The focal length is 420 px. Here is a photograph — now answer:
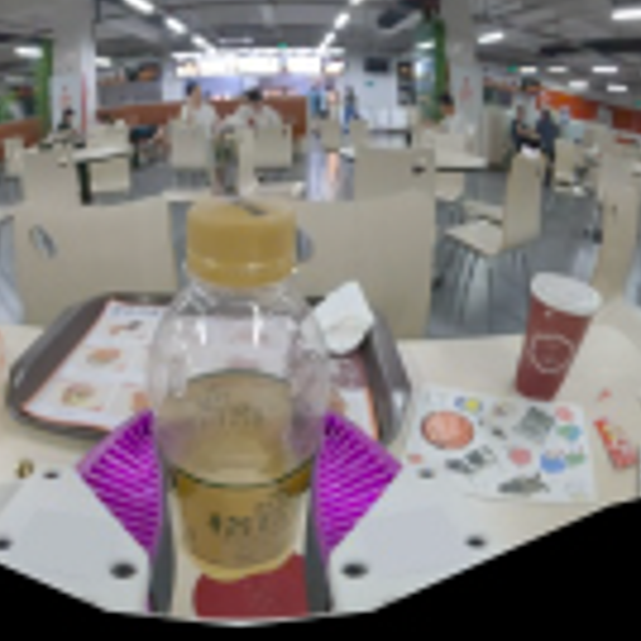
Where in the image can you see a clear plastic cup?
(241, 399)

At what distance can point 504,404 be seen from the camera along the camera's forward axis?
43.4 centimetres

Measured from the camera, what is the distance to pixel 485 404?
1.429ft

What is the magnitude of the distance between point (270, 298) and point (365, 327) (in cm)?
41.7

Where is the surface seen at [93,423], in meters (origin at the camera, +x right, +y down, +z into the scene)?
(-0.214, 0.110, 0.358)

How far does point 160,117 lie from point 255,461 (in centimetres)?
714.7

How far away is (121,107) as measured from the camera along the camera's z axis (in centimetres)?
573.1

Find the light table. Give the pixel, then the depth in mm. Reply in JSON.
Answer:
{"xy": [471, 385], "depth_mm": 466}

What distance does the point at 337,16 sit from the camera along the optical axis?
6214 mm

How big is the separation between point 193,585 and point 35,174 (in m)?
2.385

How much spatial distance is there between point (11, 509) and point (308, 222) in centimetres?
63.6

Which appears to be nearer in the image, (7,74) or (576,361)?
(576,361)

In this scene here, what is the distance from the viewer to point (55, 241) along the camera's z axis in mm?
688

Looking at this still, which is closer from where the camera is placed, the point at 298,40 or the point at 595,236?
the point at 595,236

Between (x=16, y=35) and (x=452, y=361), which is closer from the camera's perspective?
(x=452, y=361)

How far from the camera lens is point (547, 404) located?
426 millimetres

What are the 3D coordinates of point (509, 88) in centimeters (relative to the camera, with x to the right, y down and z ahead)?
(375.6, -400.3, 630.6)

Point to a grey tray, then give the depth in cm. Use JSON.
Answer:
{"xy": [88, 351], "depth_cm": 46.7}

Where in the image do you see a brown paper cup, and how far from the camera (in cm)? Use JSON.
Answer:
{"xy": [557, 332], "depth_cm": 38.5}

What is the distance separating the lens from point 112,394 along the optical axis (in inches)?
15.88

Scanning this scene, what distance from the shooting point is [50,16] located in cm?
442.1
